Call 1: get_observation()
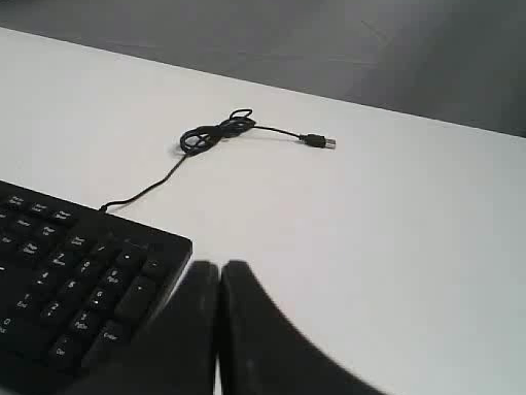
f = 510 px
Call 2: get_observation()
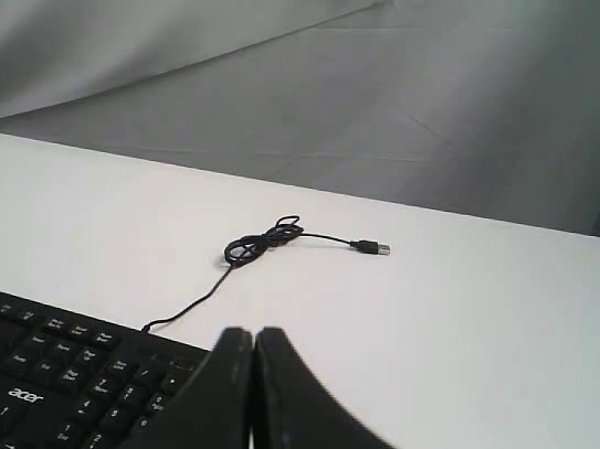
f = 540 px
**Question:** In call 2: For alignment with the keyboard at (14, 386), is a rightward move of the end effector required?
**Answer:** No

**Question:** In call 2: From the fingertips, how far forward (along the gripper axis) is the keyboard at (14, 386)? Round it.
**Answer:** It's 18 cm.

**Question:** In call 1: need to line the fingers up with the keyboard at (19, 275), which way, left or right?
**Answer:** left

